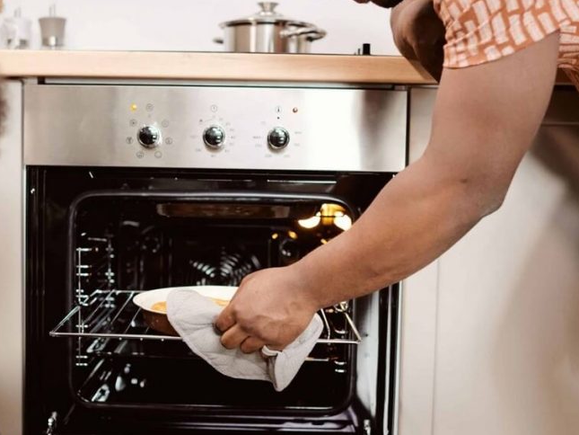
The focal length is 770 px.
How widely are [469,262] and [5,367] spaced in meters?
0.69

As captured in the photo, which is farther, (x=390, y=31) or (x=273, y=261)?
(x=390, y=31)

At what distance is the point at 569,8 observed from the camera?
2.53ft

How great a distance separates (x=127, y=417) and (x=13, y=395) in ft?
0.55

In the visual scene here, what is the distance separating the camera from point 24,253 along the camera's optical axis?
1085 mm

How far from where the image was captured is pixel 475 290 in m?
1.14

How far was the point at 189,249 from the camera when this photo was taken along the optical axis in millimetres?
1333

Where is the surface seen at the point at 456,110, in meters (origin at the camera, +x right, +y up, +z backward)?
(0.16, 0.10, -0.76)

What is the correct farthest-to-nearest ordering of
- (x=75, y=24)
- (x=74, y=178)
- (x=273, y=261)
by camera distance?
(x=75, y=24) → (x=273, y=261) → (x=74, y=178)

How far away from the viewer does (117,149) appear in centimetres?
108

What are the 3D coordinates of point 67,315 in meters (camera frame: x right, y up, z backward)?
(-0.32, -0.14, -1.09)

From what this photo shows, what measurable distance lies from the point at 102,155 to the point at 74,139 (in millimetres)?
48

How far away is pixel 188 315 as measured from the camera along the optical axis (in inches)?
37.5

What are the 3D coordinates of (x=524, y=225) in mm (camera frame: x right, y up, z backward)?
(339, -11, -1141)

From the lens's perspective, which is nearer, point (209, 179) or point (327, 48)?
point (209, 179)

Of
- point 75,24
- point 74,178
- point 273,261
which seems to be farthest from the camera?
point 75,24

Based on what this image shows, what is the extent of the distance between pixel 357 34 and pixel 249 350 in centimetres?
103

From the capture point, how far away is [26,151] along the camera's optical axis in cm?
108

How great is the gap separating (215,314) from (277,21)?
2.50ft

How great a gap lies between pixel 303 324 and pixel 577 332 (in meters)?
0.47

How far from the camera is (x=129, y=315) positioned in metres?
1.27

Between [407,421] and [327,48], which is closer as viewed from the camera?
[407,421]

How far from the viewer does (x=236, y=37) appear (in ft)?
5.05
